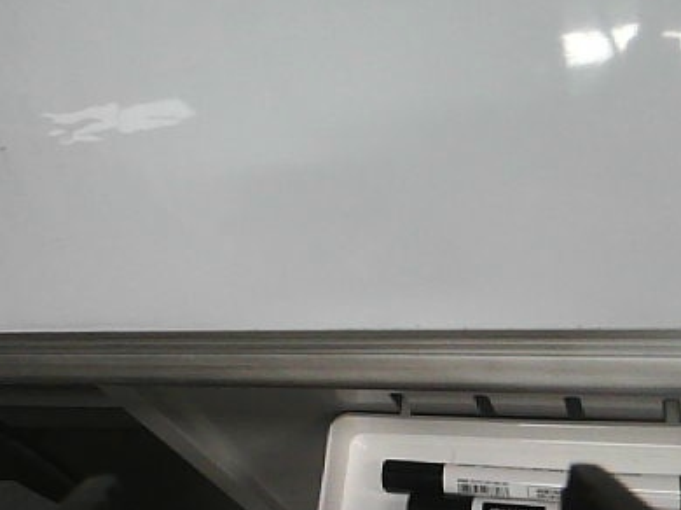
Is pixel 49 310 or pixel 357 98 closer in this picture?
pixel 357 98

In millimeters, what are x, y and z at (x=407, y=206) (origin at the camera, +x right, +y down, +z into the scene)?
(20, -14, 257)

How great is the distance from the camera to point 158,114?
0.912ft

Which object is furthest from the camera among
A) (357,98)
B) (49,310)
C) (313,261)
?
(49,310)

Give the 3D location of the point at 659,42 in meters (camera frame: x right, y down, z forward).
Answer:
(0.081, -0.054, 0.221)

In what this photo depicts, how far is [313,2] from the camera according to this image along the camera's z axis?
0.25 metres

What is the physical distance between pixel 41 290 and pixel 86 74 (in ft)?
0.28

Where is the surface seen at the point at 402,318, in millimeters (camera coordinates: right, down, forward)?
(20, 20, 269)

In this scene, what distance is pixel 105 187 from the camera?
0.29m

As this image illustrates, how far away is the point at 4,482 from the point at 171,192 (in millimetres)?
404

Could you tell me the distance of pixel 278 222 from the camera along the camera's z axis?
27.5 cm

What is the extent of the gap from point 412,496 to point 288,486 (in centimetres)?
14.7

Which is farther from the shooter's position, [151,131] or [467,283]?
[151,131]

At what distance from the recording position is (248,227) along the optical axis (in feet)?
0.92

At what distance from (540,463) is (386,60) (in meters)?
0.23

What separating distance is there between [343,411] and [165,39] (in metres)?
0.23

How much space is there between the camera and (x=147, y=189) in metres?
0.29

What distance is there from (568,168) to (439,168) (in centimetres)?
3.6

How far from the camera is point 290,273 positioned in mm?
279

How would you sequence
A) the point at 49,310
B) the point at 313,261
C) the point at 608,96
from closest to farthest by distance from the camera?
the point at 608,96, the point at 313,261, the point at 49,310

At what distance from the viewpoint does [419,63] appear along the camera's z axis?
24.4 centimetres

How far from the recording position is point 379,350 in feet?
0.90

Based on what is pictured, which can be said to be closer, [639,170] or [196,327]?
[639,170]
